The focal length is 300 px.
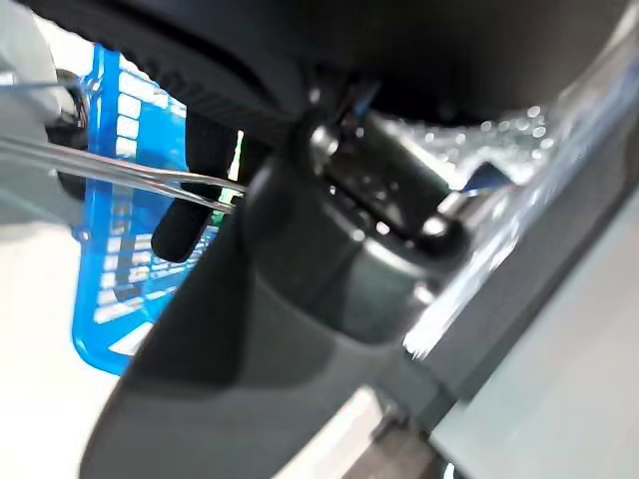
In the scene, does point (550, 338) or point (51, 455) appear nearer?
point (51, 455)

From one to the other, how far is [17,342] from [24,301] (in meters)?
0.063

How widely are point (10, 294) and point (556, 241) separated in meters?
0.980

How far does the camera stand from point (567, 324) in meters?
0.654

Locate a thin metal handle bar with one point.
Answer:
(121,175)

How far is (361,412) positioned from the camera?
0.747 m

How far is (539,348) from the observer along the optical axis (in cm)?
65.3

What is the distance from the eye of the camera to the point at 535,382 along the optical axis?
614mm

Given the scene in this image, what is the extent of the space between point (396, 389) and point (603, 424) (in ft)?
1.175

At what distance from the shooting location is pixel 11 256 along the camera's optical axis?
0.398 meters

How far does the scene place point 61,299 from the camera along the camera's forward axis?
1.421 feet

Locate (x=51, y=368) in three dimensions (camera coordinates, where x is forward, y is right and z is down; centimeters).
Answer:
(44.4, -40.9, 17.1)

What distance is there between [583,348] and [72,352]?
0.929 meters

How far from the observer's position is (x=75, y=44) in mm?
383

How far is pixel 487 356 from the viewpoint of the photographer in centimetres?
63.1

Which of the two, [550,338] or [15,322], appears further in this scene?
[550,338]

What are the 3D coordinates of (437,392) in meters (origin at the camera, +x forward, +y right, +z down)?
(0.592, 0.226, 0.272)
